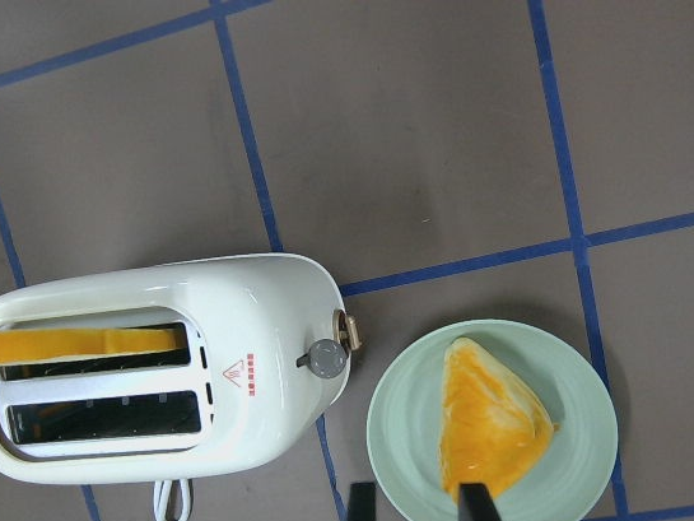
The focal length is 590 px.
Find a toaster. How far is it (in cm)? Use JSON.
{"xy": [213, 406], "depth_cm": 35.2}
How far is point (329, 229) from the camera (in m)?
0.49
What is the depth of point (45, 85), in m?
0.50
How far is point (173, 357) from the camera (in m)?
0.37
